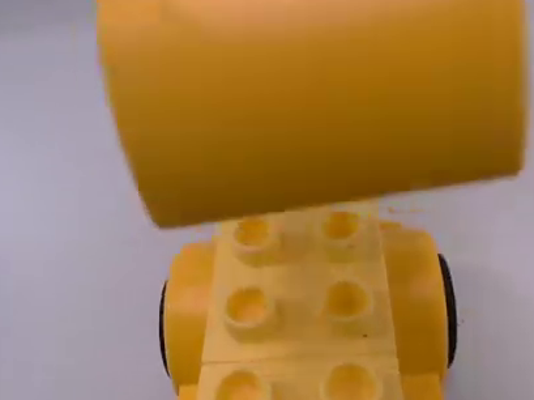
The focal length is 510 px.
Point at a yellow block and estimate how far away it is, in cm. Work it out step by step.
Location: (283, 73)
Edges: (106, 83), (524, 83)
Size in the image = 524 - 106 = 418 px
Physical size ~ 3.4 cm
Distance from the camera = focal length * physical size / size in the image = 510 * 3.4 / 418 = 4.1 cm
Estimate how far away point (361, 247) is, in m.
0.085
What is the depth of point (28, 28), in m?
0.258
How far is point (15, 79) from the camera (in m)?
0.226
